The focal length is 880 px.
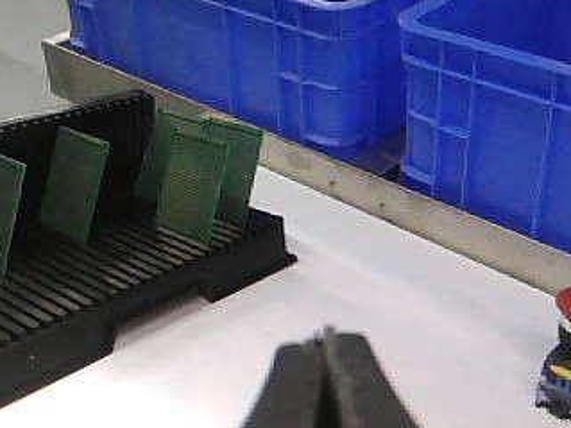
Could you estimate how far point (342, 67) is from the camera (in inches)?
29.38

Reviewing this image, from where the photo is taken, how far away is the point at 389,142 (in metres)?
0.818

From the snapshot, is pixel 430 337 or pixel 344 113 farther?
pixel 344 113

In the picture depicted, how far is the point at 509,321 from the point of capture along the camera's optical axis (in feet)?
2.093

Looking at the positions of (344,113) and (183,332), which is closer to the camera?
(183,332)

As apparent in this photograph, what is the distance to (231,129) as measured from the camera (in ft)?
2.203

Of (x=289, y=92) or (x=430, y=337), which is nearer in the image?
(x=430, y=337)

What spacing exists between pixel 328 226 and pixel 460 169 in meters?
0.123

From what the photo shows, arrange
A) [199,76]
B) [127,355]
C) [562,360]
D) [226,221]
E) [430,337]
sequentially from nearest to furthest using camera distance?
[562,360]
[127,355]
[430,337]
[226,221]
[199,76]

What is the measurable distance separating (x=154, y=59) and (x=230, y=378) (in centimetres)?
45.8

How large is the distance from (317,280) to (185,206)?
0.114m

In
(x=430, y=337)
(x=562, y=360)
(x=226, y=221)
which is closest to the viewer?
(x=562, y=360)

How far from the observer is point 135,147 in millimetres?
726

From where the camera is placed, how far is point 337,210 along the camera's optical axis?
77.8 centimetres

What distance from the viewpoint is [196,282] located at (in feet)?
2.027

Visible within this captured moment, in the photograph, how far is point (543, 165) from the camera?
646 millimetres

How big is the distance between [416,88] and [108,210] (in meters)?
0.260

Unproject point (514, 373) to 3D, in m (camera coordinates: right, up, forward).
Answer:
(0.150, -0.104, 0.583)

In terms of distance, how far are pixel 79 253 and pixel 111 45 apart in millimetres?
404

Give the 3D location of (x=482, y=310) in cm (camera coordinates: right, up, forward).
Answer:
(14.4, -7.1, 64.8)

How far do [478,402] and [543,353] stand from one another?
78 mm

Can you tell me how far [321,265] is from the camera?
69.0cm

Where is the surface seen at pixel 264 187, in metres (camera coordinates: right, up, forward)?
(-0.020, 0.025, 0.809)
